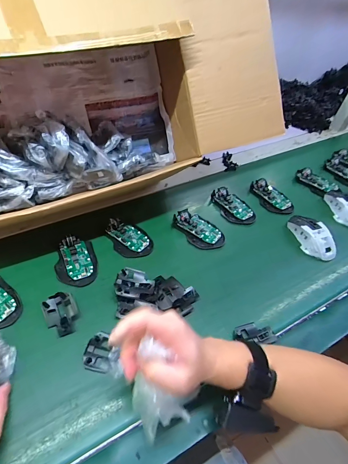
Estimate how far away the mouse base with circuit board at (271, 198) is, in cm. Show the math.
Endpoints: (251, 182), (291, 213)
True size ≈ 12.1 cm
Size in the image = √((291 − 251)² + (213 − 182)²) = 51 px
Focal length ≈ 280 px
Depth = focal length × true size ÷ size in the image = 280 × 12.1 ÷ 51 = 66.4 cm
